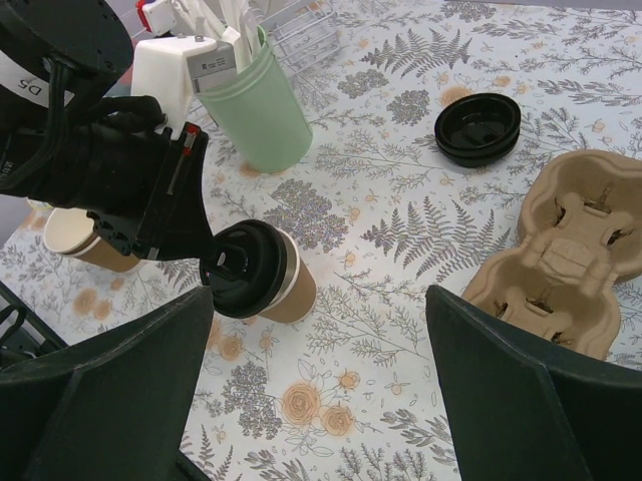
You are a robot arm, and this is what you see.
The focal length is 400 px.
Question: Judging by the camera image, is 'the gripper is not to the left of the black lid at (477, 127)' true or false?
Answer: false

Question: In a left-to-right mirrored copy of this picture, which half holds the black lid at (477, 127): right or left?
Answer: left

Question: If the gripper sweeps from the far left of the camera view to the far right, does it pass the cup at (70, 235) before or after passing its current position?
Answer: before

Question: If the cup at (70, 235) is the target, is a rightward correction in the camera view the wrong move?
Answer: yes

